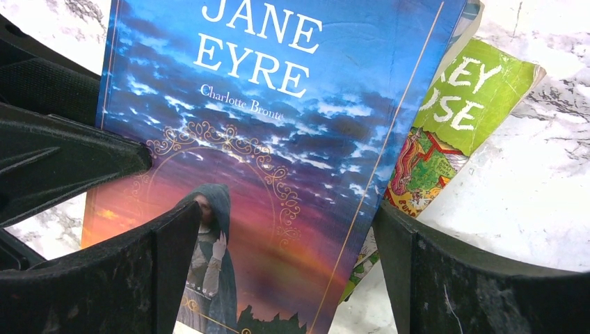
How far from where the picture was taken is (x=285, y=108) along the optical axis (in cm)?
13.0

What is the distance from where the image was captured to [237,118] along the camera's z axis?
0.135m

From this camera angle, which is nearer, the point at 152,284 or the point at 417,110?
the point at 152,284

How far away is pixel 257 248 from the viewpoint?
0.149 m

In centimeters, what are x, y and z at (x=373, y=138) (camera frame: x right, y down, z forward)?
(3.2, -1.3, 12.6)

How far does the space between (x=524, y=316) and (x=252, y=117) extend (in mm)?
112

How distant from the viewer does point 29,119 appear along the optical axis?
0.123m

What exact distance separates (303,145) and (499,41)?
17.2cm

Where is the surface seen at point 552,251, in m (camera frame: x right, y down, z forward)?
(0.166, 0.054, 0.194)

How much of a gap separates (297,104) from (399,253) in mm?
72

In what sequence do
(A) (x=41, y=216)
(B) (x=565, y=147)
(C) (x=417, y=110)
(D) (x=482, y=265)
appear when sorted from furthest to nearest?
1. (A) (x=41, y=216)
2. (B) (x=565, y=147)
3. (C) (x=417, y=110)
4. (D) (x=482, y=265)

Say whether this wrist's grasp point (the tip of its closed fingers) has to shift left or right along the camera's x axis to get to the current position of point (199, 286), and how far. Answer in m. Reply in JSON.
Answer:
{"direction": "left", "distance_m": 0.046}

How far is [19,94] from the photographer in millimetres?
155

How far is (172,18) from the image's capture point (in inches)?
5.03

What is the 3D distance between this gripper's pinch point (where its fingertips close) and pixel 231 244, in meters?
0.033

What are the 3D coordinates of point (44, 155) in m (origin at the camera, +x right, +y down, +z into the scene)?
(-0.111, -0.006, 0.131)

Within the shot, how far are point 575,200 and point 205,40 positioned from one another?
238 mm

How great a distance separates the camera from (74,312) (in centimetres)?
6.4

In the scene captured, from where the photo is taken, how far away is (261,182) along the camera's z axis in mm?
141

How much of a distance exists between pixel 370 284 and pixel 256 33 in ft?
0.646

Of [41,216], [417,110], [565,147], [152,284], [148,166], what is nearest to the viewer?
[152,284]

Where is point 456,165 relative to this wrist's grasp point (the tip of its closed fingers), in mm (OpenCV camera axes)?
(89, -20, 6)

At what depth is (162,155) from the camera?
0.147 metres

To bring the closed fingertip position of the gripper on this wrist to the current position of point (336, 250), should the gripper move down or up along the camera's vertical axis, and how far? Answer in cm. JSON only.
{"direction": "down", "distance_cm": 1.9}

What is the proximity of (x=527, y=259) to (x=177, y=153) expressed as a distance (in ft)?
0.749

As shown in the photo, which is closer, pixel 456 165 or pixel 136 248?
pixel 136 248
